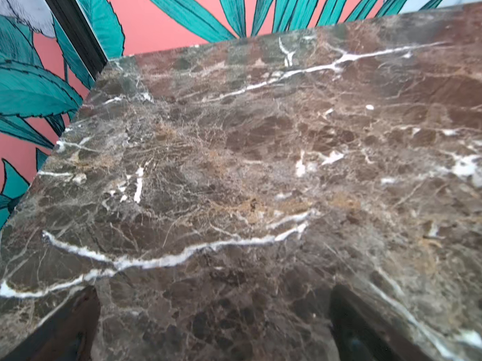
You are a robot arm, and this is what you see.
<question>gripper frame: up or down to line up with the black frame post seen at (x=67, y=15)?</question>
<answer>Go up.</answer>
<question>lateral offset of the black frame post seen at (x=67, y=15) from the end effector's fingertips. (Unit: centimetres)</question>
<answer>Something like 22.0 centimetres left.</answer>
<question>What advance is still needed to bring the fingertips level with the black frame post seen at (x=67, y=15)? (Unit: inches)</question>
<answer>Still 14.0 inches.</answer>
